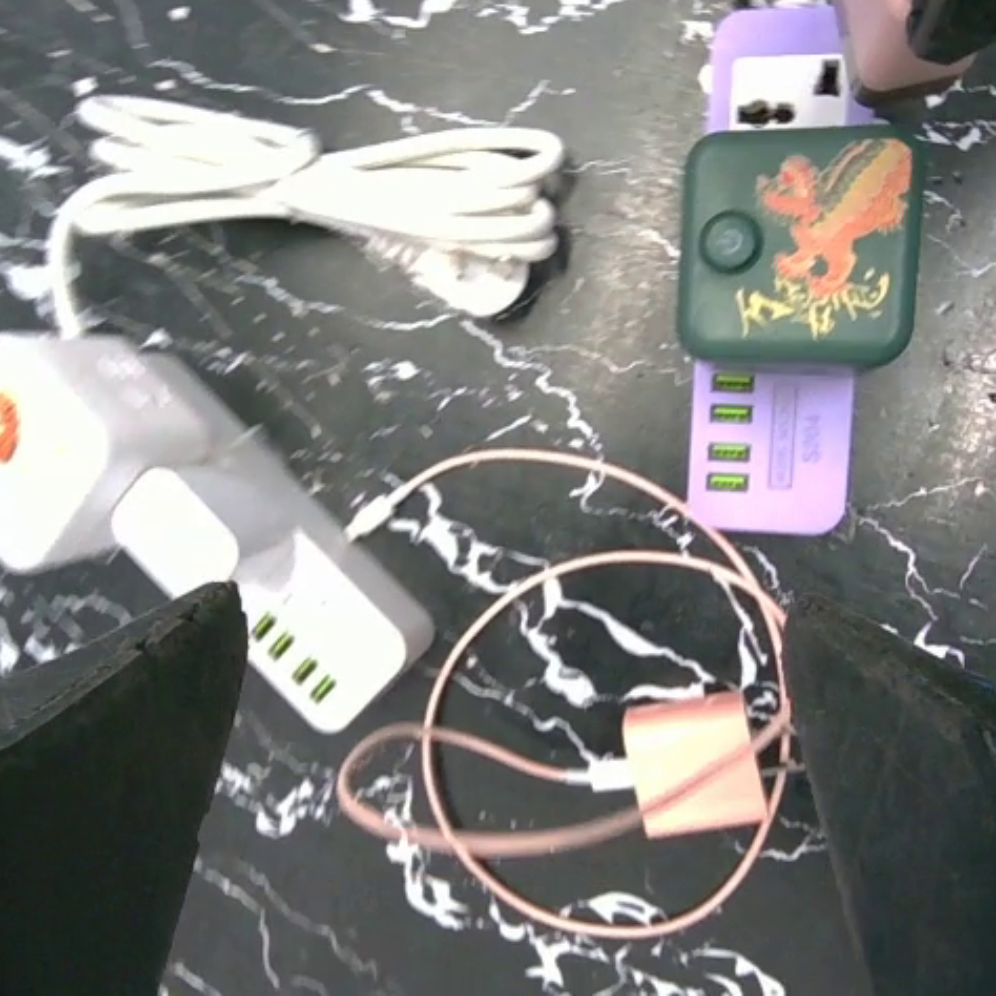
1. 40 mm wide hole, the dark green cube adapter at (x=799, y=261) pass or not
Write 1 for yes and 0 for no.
0
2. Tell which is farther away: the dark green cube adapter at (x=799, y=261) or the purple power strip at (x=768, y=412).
purple power strip
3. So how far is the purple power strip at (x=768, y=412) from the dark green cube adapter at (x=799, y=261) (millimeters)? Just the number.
71
